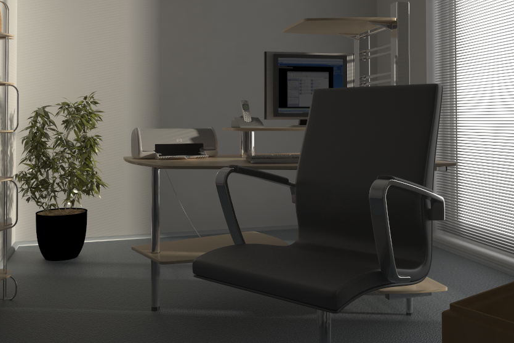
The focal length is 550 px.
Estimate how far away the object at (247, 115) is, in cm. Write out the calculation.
Edge pixels: (231, 125), (263, 125)
Physical size ≈ 17.9 cm
Apparent size = 263 - 231 = 32 px
Distance from the camera = focal length * physical size / apparent size = 550 * 17.9 / 32 = 307.7 cm
